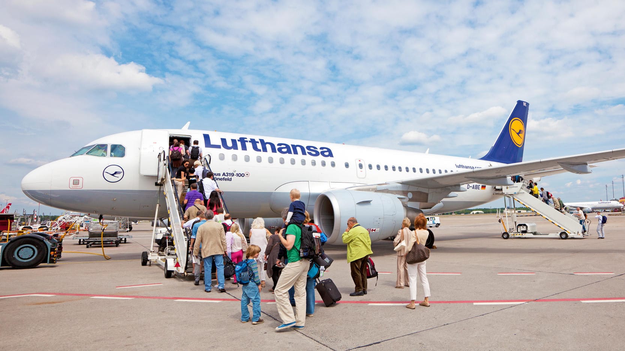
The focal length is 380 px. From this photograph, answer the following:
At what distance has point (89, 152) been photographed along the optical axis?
9992 millimetres

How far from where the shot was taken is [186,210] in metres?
8.38

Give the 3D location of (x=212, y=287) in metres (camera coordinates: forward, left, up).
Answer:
(7.12, 1.89, -2.12)

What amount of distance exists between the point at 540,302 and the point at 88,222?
36176 millimetres

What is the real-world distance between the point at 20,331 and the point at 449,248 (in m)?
12.7

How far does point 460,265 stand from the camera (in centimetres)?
934

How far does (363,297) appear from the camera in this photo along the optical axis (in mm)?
6070

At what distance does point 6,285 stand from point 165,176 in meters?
3.90

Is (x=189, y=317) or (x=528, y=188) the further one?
(x=528, y=188)

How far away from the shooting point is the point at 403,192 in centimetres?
1262

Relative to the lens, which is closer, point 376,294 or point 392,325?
point 392,325

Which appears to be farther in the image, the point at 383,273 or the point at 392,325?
the point at 383,273

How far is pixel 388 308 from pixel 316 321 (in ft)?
3.95

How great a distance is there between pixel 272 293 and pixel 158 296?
1889 millimetres

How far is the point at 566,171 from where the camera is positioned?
1223 cm

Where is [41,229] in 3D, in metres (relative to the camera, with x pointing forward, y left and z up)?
(14.95, 10.77, -2.14)

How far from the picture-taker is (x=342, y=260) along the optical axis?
34.8 feet

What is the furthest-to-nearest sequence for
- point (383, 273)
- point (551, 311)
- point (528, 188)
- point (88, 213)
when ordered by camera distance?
point (528, 188) > point (88, 213) > point (383, 273) > point (551, 311)

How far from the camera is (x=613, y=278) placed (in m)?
7.12

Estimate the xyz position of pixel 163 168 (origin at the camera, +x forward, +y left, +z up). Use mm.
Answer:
(9922, 3925, 173)

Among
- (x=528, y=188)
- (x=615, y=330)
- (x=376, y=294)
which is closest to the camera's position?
(x=615, y=330)

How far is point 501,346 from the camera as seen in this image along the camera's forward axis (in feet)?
12.3

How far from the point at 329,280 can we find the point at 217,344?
2089 millimetres
